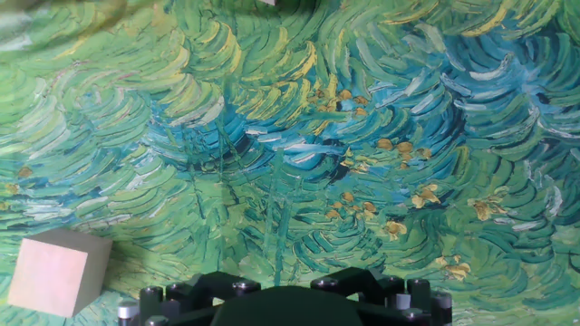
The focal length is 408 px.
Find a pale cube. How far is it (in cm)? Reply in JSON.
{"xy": [55, 271], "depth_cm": 35.6}
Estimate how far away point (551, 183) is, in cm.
42.4
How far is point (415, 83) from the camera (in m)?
0.421
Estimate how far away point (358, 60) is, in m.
0.420
